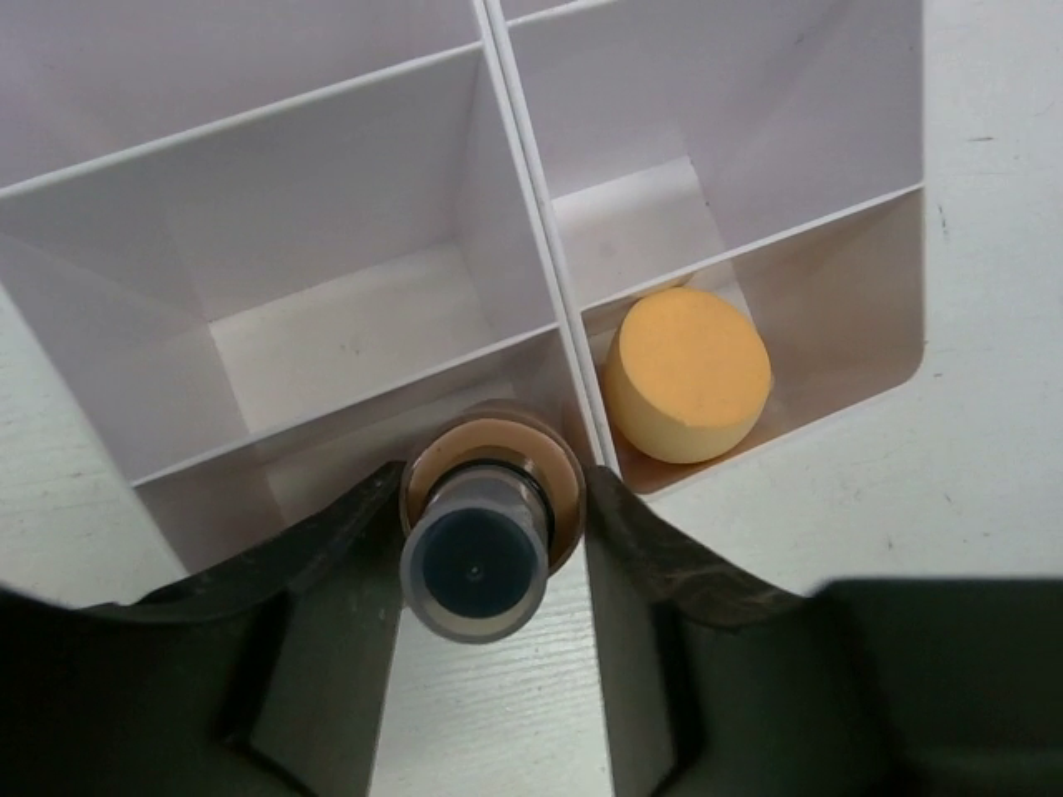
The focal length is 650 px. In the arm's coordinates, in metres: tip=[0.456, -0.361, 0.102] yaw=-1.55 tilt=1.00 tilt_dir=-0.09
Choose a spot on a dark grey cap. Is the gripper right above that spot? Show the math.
Dark grey cap: at (477, 557)
Spot straight below the gripper: (495, 478)
Gap right in the image: about -0.008 m
Gap up in the image: about -0.013 m
Image right, in the arm's axes = (cos(yaw), sin(yaw)) = (cos(-1.55), sin(-1.55)) = (0.021, -1.000)
Image up, in the arm's axes = (-sin(yaw), cos(yaw)) = (1.000, 0.021)
Move = gap right * image right + gap up * image up = -0.008 * (0.021, -1.000) + (-0.013) * (1.000, 0.021) = (-0.013, 0.008) m
New position = tip + move = (0.456, -0.361) + (-0.013, 0.008) = (0.443, -0.353) m
Length of the move = sqrt((-0.013)^2 + 0.008^2) = 0.015 m
Lined up (within 0.02 m)? 0.015 < 0.02, so yes
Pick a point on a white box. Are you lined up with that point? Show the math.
White box: at (532, 218)
Spot straight below the gripper: (495, 478)
Gap right in the image: about 0.003 m
Gap up in the image: about 0.051 m
Image right, in the arm's axes = (cos(yaw), sin(yaw)) = (cos(-1.55), sin(-1.55)) = (0.021, -1.000)
Image up, in the arm's axes = (-sin(yaw), cos(yaw)) = (1.000, 0.021)
Move = gap right * image right + gap up * image up = 0.003 * (0.021, -1.000) + 0.051 * (1.000, 0.021) = (0.051, -0.002) m
New position = tip + move = (0.456, -0.361) + (0.051, -0.002) = (0.507, -0.363) m
Length of the move = sqrt(0.051^2 + (-0.002)^2) = 0.051 m
Lined up (within 0.02 m)? 0.051 >= 0.02, so no
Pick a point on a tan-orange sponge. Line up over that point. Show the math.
Tan-orange sponge: at (685, 374)
Spot straight below the gripper: (495, 478)
Gap right in the image: about 0.044 m
Gap up in the image: about 0.024 m
Image right, in the arm's axes = (cos(yaw), sin(yaw)) = (cos(-1.55), sin(-1.55)) = (0.021, -1.000)
Image up, in the arm's axes = (-sin(yaw), cos(yaw)) = (1.000, 0.021)
Move = gap right * image right + gap up * image up = 0.044 * (0.021, -1.000) + 0.024 * (1.000, 0.021) = (0.025, -0.043) m
New position = tip + move = (0.456, -0.361) + (0.025, -0.043) = (0.481, -0.404) m
Length of the move = sqrt(0.025^2 + (-0.043)^2) = 0.050 m
Lined up to begin with (within 0.02 m)? 0.050 >= 0.02, so no
